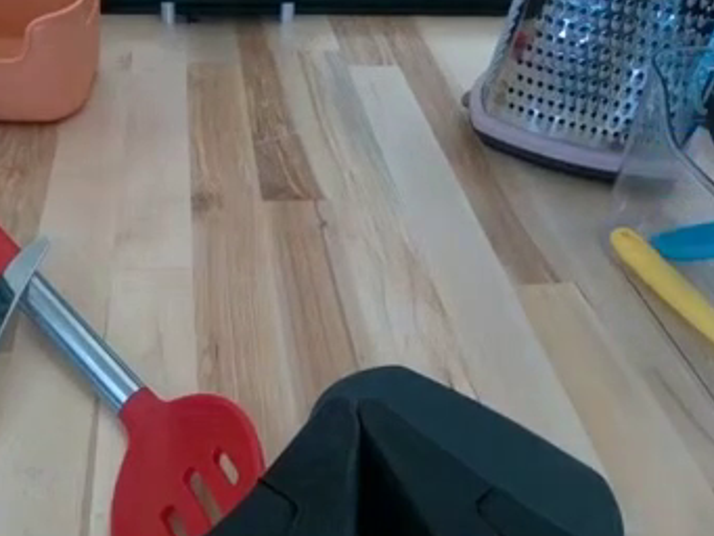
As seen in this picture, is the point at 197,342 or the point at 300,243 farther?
the point at 300,243

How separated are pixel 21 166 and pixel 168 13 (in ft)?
0.818

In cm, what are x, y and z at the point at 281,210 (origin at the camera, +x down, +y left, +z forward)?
(-3.5, 4.7, 42.0)

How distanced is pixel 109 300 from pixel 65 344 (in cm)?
4.4

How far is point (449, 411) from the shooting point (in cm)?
31.2

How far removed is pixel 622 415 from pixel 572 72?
24.5 centimetres

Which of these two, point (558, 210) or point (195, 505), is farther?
point (558, 210)

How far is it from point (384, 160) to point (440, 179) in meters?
0.041

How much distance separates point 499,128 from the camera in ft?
1.610

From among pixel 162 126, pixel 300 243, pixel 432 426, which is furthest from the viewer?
pixel 162 126

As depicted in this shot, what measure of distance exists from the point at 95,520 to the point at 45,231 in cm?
19.1

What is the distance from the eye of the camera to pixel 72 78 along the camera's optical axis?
450mm

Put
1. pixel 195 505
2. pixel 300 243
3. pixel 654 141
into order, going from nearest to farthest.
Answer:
pixel 195 505 < pixel 300 243 < pixel 654 141

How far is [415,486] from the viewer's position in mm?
71

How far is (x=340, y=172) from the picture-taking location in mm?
460

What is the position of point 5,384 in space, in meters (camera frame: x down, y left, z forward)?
(0.053, 0.161, 0.294)

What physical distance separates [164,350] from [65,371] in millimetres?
47

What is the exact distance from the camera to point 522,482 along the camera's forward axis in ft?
0.942

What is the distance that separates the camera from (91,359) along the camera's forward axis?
29.9 cm

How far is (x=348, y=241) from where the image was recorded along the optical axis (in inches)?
15.93

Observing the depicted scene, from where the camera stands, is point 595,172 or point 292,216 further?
point 595,172

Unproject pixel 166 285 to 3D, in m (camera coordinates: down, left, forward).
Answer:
(0.010, 0.102, 0.357)

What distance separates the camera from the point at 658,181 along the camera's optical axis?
0.456 meters
